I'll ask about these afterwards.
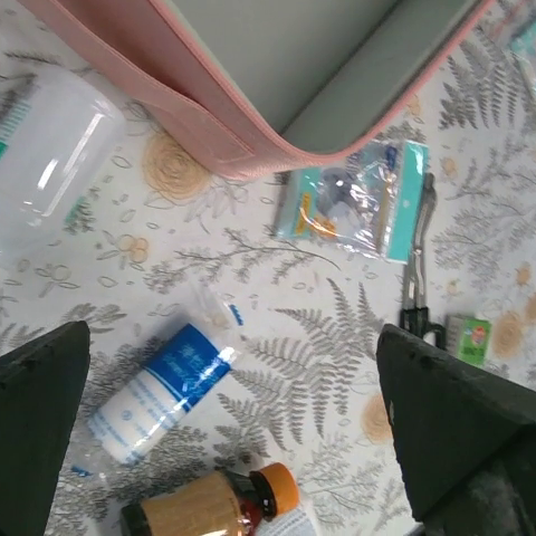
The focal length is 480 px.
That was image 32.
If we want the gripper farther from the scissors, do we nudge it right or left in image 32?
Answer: left
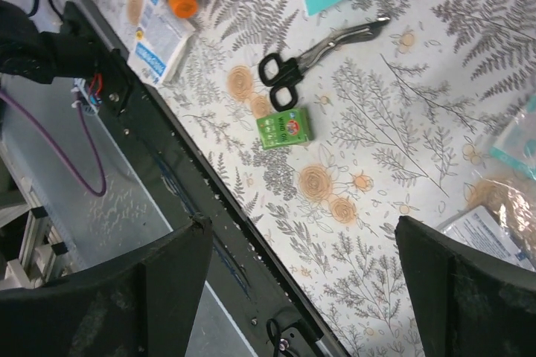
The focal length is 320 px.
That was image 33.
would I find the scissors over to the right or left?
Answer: right
